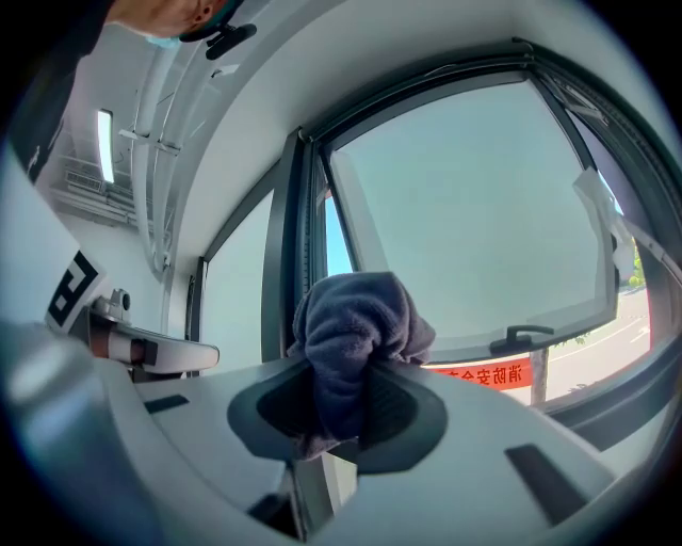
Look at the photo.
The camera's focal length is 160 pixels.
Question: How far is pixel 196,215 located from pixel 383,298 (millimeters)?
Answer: That's roughly 1310 mm.

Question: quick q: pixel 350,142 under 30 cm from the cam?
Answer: Nope.

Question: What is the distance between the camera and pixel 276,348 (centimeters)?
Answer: Looks like 27.0 cm.

